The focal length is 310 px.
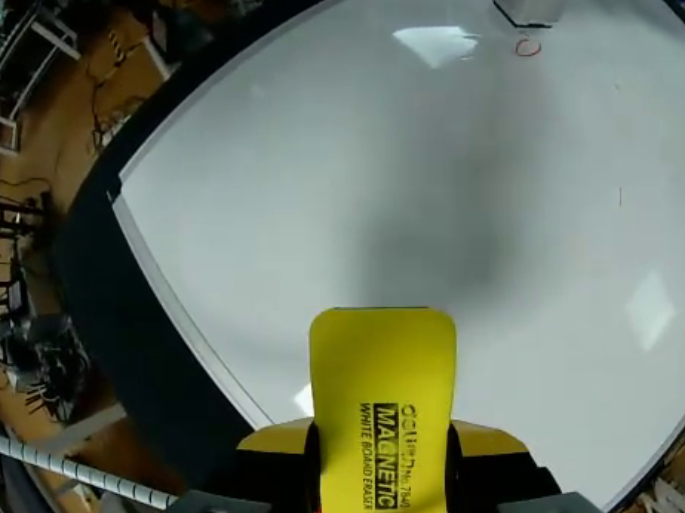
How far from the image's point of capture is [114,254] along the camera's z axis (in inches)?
9.46

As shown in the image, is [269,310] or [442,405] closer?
[442,405]

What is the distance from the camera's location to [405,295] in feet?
0.654

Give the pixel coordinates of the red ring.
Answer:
(531, 48)

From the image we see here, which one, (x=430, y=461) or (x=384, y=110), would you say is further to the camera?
(x=384, y=110)

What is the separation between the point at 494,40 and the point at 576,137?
11.2cm

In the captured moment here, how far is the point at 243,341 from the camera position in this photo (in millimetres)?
213

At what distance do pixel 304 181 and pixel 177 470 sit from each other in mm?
285

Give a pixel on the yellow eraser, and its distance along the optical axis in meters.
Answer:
(383, 401), 0.089 meters

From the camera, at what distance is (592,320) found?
0.579 ft

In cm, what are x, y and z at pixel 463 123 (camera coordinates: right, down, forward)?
(8.5, -10.0, 20.3)

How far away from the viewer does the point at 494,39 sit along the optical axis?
8.09 inches

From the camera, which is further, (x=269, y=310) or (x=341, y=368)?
(x=269, y=310)

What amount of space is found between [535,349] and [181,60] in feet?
1.380

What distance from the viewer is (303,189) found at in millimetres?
215

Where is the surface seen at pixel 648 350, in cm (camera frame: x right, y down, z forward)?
(26.3, 7.5, 16.3)

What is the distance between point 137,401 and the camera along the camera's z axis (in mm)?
227

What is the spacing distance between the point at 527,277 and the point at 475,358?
0.067m

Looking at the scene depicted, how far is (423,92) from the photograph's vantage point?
209 millimetres
